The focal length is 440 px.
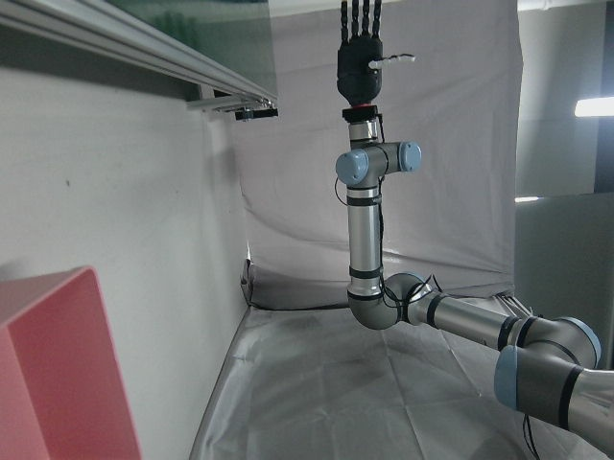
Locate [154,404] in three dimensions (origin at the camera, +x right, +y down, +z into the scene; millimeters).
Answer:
(-262, 300, 755)

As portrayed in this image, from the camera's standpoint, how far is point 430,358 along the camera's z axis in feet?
3.969

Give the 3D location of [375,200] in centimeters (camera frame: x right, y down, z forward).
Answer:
(15.7, -6.8, 103.9)

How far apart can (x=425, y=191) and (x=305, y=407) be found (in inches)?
32.32

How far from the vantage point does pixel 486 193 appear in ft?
4.908

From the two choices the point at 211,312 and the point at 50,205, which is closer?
the point at 50,205

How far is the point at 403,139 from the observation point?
1477 millimetres

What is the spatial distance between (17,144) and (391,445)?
2.841ft

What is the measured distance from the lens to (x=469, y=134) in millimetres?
1457

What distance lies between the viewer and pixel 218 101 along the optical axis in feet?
3.144

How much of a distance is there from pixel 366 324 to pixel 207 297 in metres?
0.405

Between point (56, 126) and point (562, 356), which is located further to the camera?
point (562, 356)

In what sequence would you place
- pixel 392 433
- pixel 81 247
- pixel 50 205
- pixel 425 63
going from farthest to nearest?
pixel 425 63, pixel 392 433, pixel 81 247, pixel 50 205

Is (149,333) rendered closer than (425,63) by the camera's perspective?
Yes

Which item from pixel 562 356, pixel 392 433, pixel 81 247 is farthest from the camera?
pixel 392 433

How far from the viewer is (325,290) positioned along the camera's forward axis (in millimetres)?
1568

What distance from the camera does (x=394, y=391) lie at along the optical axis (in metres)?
1.095

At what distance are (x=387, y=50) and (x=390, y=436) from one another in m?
1.126

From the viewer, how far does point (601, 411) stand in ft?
2.276

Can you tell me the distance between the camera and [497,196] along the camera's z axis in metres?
1.499

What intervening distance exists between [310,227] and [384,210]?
0.862 feet

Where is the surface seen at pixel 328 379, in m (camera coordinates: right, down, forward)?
(0.052, 0.391, 1.149)

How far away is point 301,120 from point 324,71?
0.173 m
